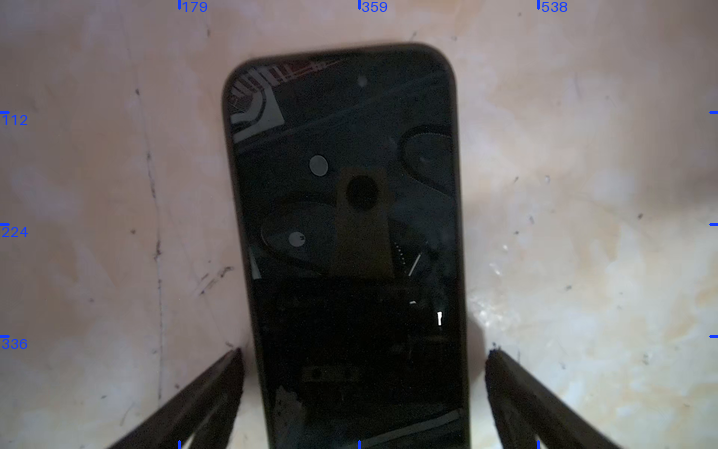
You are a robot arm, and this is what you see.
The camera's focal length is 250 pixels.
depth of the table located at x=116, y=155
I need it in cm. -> 9.0 cm
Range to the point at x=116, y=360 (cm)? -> 9.7 cm
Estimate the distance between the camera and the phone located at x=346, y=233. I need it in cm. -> 9.2 cm
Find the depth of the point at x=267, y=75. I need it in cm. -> 8.7 cm
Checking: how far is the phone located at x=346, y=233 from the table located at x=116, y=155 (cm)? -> 8.6 cm
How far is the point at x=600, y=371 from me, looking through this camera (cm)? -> 10.2 cm
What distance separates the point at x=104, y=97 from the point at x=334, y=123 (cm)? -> 8.1 cm
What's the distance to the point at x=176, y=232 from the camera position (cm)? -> 9.3 cm
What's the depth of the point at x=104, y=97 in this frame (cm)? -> 8.8 cm
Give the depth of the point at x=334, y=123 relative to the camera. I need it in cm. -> 8.9 cm
